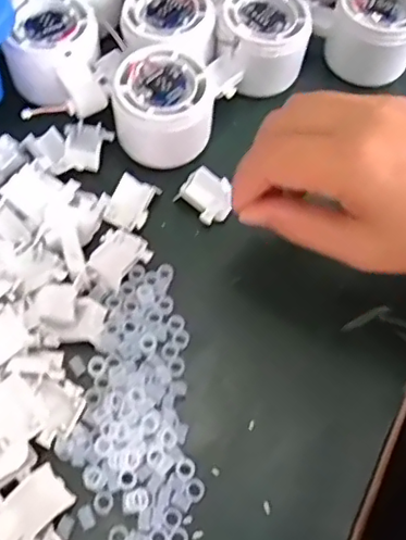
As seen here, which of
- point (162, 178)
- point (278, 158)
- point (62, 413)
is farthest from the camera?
point (162, 178)

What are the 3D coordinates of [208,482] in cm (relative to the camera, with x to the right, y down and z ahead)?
(0.3, 9.8, 29.8)

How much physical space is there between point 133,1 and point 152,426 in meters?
0.253

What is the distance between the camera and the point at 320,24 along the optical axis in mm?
403

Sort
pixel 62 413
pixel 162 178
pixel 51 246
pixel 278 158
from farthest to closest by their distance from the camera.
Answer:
pixel 162 178 → pixel 51 246 → pixel 62 413 → pixel 278 158

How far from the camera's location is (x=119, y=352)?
1.044ft

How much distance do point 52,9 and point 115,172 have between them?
0.109 meters

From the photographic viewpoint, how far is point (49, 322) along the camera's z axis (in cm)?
32.0

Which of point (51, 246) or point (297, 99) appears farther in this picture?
point (51, 246)

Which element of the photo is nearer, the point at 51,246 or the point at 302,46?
the point at 51,246

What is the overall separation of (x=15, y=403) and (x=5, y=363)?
21 mm

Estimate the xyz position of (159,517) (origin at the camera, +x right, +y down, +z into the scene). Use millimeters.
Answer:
(-19, 110, 288)

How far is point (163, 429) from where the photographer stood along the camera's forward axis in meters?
0.301

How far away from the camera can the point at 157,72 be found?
348 mm

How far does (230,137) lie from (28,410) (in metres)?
0.213

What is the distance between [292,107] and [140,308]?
0.436ft

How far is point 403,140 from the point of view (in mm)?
247

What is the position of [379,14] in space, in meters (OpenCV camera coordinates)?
(0.114, -0.165, 0.375)

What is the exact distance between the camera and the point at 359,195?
25.2 cm

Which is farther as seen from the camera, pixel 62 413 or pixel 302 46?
pixel 302 46

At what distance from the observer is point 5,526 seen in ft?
0.923

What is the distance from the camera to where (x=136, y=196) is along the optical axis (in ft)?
1.195

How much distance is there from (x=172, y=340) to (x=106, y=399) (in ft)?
0.146
